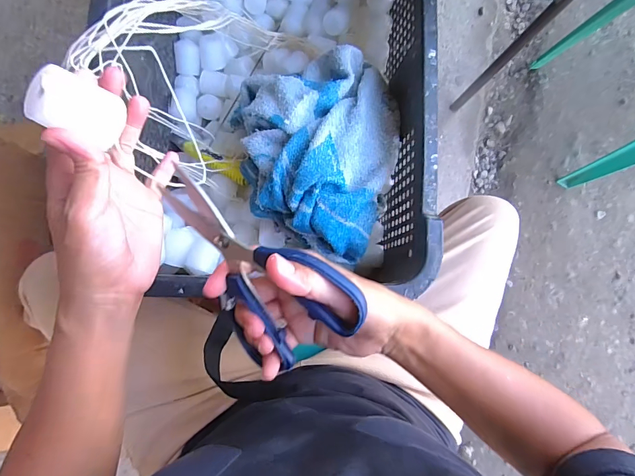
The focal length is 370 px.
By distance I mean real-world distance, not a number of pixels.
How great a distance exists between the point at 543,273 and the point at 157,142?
1.021 meters

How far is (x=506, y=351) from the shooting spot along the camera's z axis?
1003 millimetres

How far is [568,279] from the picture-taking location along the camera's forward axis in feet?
3.386

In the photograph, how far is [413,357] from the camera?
0.289 m

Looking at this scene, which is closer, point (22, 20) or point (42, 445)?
point (42, 445)

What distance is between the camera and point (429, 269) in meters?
0.377

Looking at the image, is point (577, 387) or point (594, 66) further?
point (594, 66)

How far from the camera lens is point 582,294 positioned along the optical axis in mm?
1029

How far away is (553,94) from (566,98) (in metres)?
0.041

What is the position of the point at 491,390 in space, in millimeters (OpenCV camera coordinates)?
(137, 120, 287)

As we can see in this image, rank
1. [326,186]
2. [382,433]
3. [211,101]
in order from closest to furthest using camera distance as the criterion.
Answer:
[382,433], [326,186], [211,101]

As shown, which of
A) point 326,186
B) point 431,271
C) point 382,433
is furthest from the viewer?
point 326,186

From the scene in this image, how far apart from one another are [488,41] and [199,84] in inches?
37.48

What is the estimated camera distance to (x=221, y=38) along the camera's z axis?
591mm

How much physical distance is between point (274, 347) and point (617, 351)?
1.162 metres

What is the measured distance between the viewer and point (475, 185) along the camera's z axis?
106.0 cm

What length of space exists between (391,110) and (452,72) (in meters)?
0.746

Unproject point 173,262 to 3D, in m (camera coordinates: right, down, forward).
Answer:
(-0.179, 0.031, 0.477)

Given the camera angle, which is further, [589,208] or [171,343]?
[589,208]

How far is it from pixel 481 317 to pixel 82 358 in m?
0.453

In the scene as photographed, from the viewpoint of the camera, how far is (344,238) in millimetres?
435

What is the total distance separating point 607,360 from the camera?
984 mm

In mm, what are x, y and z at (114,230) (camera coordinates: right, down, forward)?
(-130, -5, 246)
